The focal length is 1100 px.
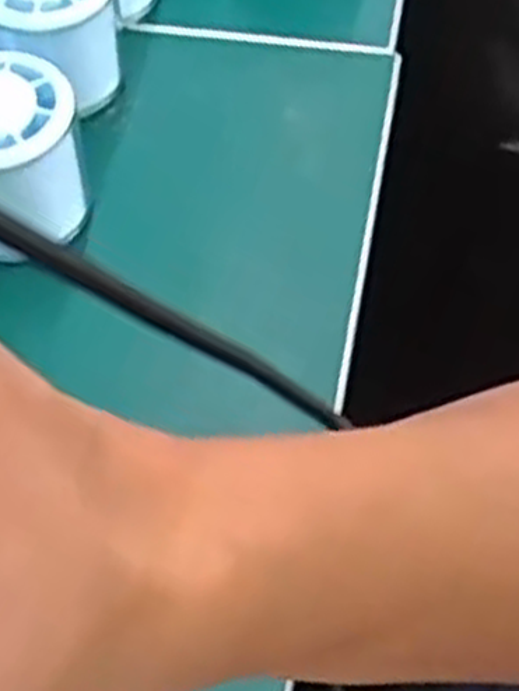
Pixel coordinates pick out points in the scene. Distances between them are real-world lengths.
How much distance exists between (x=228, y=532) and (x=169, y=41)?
1.253ft

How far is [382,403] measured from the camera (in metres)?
1.037

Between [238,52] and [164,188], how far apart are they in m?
0.077

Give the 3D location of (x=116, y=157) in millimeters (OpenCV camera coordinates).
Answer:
(-60, -79, 462)

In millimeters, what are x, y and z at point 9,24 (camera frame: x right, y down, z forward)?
(-96, -122, 418)

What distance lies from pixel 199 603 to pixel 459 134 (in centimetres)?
67.8

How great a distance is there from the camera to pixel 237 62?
487 millimetres

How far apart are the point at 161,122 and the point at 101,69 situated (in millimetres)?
34

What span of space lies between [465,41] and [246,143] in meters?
0.296

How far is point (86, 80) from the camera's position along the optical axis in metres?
0.461

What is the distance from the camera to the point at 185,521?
0.469 feet

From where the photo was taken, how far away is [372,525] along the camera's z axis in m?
0.172

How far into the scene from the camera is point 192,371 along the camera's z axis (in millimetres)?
449

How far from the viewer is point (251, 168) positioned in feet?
1.529

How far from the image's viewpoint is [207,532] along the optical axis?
0.145 meters

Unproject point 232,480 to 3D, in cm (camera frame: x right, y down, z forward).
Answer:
(-0.4, 1.9, 15.4)

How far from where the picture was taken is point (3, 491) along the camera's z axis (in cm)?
12.1
